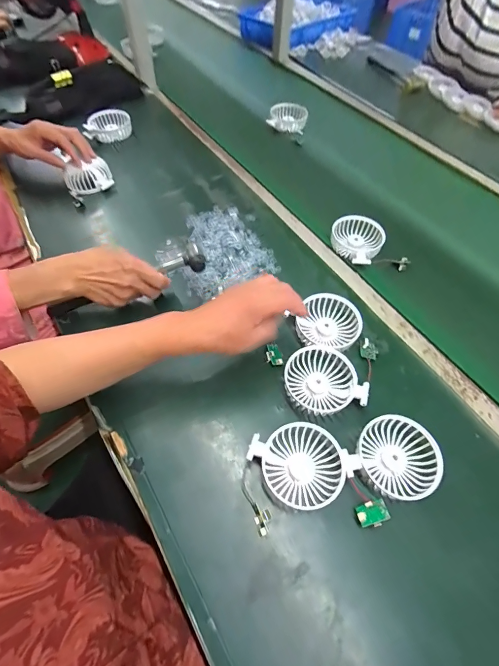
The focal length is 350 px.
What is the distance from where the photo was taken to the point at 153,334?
36.0 centimetres

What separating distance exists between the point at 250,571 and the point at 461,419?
311mm

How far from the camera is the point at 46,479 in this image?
3.014 ft

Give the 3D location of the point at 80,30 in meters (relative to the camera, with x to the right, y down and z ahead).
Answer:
(-0.455, -0.814, 0.931)

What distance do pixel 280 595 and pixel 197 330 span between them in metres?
0.27

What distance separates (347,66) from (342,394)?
3.487 ft

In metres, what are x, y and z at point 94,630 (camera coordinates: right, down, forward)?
(-0.106, 0.204, 0.237)

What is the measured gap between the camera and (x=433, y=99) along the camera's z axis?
3.003 feet

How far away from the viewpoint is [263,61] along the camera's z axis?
1077mm

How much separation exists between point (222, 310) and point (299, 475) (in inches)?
8.13

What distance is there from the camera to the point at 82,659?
221mm

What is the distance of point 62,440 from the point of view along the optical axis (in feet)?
3.07

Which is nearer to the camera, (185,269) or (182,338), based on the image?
(182,338)

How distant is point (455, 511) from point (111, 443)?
1.325 ft

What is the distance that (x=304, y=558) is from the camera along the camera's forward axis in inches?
14.04

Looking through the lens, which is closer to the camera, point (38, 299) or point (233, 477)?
point (233, 477)

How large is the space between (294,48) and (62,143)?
0.78 metres

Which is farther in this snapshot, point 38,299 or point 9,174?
point 9,174

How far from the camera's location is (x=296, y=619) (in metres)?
0.33

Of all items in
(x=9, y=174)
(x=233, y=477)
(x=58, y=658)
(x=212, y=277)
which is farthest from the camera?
(x=9, y=174)

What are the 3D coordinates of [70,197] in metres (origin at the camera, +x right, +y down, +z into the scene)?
(-0.335, -0.253, 0.647)

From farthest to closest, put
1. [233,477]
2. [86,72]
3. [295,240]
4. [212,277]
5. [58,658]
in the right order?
[86,72] > [295,240] > [212,277] > [233,477] > [58,658]

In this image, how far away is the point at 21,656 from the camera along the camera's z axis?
200mm
